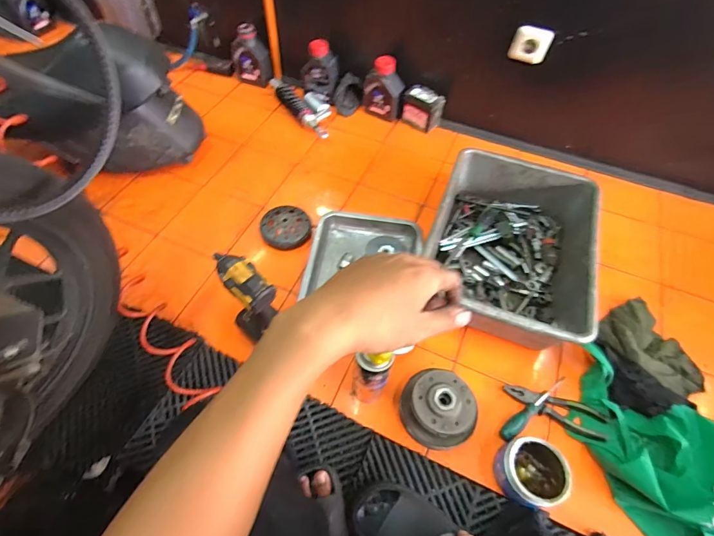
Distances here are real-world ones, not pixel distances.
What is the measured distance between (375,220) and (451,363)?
396 millimetres

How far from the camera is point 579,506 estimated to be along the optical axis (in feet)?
2.223

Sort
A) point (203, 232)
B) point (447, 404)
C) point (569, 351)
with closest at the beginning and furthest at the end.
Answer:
point (447, 404)
point (569, 351)
point (203, 232)

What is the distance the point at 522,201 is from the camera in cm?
104.7

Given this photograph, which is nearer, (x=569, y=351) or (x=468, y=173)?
(x=569, y=351)

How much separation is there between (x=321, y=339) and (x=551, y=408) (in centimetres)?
69.0

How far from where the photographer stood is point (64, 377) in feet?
2.205

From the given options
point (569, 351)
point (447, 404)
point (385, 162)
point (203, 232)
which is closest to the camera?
point (447, 404)

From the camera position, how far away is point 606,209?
1091 millimetres

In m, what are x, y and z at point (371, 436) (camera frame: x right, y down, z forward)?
(0.026, 0.320, 0.723)

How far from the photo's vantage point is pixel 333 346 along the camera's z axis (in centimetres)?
24.8

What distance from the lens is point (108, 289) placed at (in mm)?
691

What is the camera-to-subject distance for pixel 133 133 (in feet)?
3.188

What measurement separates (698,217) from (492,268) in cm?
65.7

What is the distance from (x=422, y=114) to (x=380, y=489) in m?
1.041

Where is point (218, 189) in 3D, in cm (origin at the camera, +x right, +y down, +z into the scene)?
(-40.2, -22.7, 107.3)

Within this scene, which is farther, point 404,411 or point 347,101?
point 347,101

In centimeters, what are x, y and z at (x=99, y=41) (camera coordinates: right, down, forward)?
(-31.6, -27.7, 44.4)

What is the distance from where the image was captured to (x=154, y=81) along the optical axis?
3.016 ft

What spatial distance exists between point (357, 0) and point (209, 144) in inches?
25.89

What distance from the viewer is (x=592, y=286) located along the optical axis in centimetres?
75.2

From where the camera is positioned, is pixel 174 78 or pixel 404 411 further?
pixel 174 78

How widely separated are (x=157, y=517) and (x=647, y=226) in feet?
4.136
